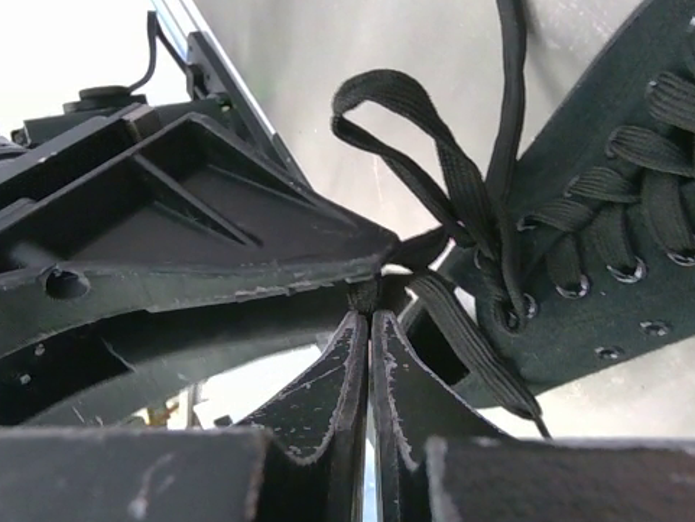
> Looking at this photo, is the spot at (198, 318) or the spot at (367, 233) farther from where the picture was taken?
the spot at (198, 318)
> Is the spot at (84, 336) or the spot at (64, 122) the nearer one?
the spot at (84, 336)
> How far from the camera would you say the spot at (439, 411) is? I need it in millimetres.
about 83 millimeters
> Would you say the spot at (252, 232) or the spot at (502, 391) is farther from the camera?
the spot at (502, 391)
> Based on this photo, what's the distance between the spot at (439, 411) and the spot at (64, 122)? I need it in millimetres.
about 376 millimeters
